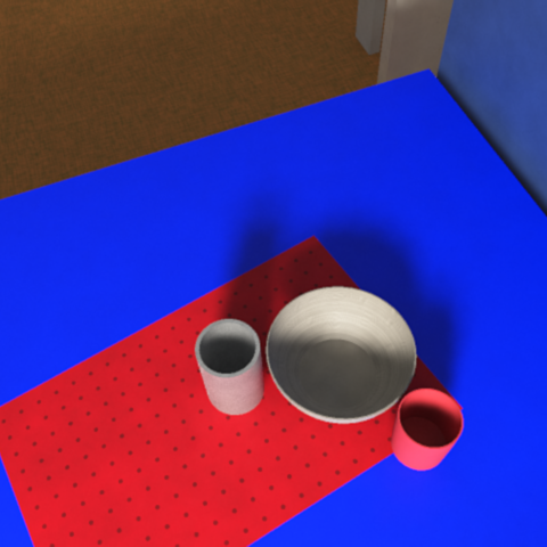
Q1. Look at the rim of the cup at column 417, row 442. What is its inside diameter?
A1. about 2.5 in

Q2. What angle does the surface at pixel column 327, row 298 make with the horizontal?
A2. about 74°

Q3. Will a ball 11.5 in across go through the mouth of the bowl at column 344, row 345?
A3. no

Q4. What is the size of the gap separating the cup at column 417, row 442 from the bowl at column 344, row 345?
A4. about 0.2 in

